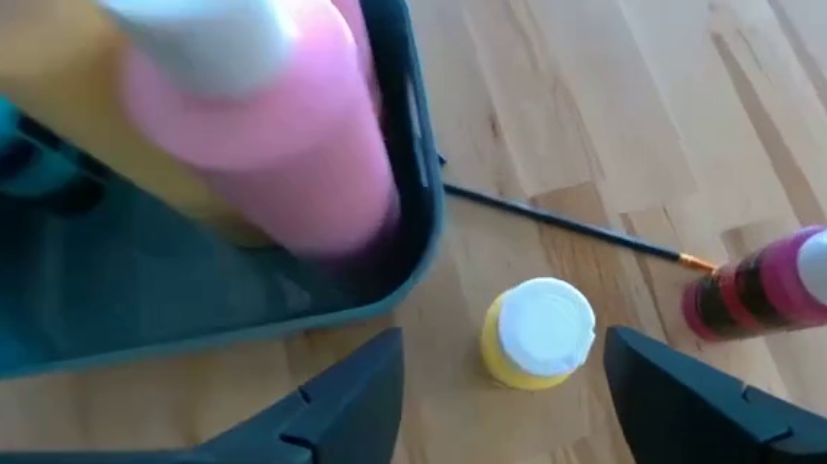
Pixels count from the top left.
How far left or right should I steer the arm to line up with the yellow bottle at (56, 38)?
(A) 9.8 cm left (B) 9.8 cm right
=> (A) 9.8 cm left
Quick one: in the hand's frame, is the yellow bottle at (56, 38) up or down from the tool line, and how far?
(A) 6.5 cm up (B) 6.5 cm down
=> (A) 6.5 cm up
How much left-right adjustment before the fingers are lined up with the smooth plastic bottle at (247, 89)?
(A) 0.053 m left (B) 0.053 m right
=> (A) 0.053 m left
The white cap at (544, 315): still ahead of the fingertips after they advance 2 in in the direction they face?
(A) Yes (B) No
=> (B) No
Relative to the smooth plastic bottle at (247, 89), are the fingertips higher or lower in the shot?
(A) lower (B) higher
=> (A) lower
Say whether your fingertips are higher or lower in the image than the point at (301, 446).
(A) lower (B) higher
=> (B) higher
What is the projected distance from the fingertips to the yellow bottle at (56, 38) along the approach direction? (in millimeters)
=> 14 mm
